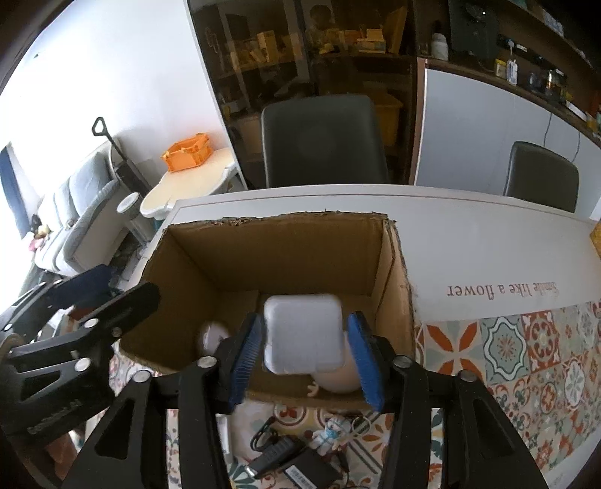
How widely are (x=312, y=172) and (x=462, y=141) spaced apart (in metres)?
0.62

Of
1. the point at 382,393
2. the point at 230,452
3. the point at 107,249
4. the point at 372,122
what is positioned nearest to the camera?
the point at 382,393

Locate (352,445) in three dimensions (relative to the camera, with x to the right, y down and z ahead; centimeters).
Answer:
(5.4, 20.8, 19.4)

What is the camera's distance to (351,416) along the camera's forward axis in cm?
21.2

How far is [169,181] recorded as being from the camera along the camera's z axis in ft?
3.91

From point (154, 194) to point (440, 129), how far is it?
148.7 cm

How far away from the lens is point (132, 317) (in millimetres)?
91

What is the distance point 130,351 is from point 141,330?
2.5cm

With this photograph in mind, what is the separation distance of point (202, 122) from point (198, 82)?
27.4 centimetres

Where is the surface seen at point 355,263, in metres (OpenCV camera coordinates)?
(0.054, 0.004, 0.239)

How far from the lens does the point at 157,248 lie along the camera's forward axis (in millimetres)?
208

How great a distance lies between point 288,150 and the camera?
691 millimetres

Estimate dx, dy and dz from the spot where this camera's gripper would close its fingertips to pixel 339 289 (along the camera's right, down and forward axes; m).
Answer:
(0.044, 0.002, 0.160)

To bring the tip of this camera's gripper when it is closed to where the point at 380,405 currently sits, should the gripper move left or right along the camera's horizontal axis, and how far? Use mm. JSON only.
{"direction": "right", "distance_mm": 24}

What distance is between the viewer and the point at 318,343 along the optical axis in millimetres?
110

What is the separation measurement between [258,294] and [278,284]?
43 mm

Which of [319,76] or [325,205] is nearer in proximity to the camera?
[325,205]

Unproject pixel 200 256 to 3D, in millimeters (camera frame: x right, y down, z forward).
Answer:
(-123, -3, 257)

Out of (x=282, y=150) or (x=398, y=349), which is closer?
(x=398, y=349)

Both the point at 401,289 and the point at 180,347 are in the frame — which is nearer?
the point at 401,289

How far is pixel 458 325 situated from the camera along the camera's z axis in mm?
254

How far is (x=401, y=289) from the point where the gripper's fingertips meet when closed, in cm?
7.0

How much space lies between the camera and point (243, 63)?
2.255ft

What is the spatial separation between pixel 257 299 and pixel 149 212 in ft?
3.59

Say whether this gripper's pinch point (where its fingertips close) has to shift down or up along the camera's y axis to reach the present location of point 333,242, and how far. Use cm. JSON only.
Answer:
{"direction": "up", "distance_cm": 5.2}

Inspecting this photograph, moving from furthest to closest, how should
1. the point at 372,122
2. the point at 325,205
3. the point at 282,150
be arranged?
1. the point at 282,150
2. the point at 372,122
3. the point at 325,205

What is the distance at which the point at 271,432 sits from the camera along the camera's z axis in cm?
20.5
